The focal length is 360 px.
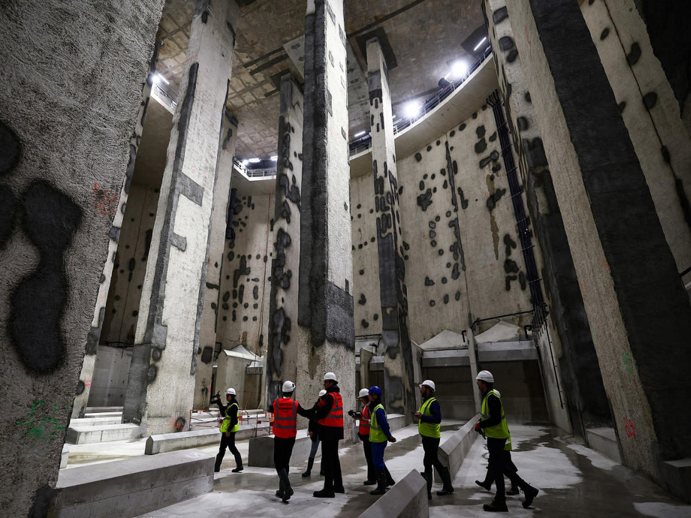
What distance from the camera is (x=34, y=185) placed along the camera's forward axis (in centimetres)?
157

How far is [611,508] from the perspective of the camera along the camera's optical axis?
103 inches

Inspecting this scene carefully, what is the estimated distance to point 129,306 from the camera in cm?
1439

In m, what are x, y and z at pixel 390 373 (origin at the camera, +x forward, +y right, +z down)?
(8.61, 1.08, 2.72)

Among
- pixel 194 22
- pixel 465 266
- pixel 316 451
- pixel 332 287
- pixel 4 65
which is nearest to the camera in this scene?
pixel 4 65

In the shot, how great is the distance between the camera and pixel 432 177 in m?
14.3

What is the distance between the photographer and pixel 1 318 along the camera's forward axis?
4.64 feet

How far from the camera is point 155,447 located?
4.68 metres

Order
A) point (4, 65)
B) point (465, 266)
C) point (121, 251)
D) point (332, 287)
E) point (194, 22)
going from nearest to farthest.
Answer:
point (4, 65), point (332, 287), point (194, 22), point (465, 266), point (121, 251)

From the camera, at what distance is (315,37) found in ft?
22.8

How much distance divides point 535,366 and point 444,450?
7.46 meters

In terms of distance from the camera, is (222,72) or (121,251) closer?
(222,72)

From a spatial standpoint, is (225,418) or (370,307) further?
(370,307)

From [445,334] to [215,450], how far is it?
8.39 meters

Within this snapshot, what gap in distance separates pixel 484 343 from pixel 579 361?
457 cm

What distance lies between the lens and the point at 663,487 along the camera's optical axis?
2.99 metres

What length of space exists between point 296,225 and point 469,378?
6.70 metres

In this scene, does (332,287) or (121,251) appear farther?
(121,251)

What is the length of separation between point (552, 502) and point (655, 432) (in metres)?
1.06

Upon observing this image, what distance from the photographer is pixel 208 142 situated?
25.8 ft

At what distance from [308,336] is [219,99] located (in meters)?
6.32

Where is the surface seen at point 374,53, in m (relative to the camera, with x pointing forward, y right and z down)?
(11.62, 0.93, -6.60)

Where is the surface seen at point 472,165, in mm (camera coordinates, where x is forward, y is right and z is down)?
(13088, 4576, -3376)
